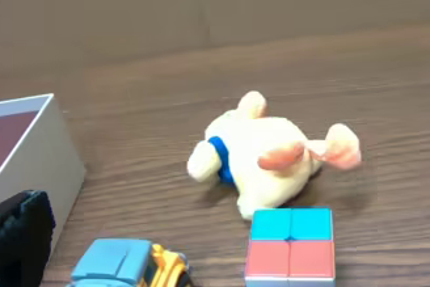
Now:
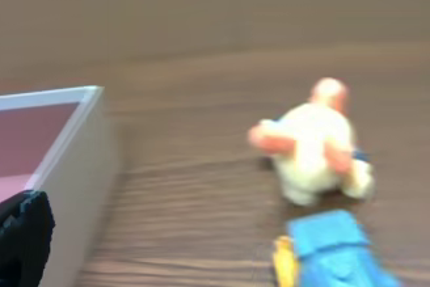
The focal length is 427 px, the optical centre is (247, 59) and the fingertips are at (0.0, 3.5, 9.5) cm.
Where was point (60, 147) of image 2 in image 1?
[15, 159]
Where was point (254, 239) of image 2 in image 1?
[220, 236]
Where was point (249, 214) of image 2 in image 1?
[215, 211]
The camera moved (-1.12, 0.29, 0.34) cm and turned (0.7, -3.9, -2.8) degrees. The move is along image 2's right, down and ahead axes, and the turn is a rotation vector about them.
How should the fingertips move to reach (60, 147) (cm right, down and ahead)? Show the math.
In image 1: (15, 159)
Lens distortion: small, but the parallax is too slight for a reliable depth
Depth ≈ 31.4 cm
Right of the camera ≈ -13.9 cm
Down from the camera ≈ 6.5 cm
Offset = (right, down, depth) − fingertips = (-13.9, 6.5, 31.4) − (0.0, 3.5, 9.5) = (-13.9, 3.0, 21.9) cm
Between the fingers? no
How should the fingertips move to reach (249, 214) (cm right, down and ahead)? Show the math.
In image 1: (215, 211)
Lens distortion: small, but the parallax is too slight for a reliable depth
Depth ≈ 34.7 cm
Right of the camera = (x − centre x) × depth / focal length = (249 − 247) × 34.7 / 427 = 0.2 cm
Down from the camera = (y − centre y) × depth / focal length = (214 − 59) × 34.7 / 427 = 12.6 cm
Offset = (right, down, depth) − fingertips = (0.2, 12.6, 34.7) − (0.0, 3.5, 9.5) = (0.2, 9.1, 25.2) cm
Between the fingers? no
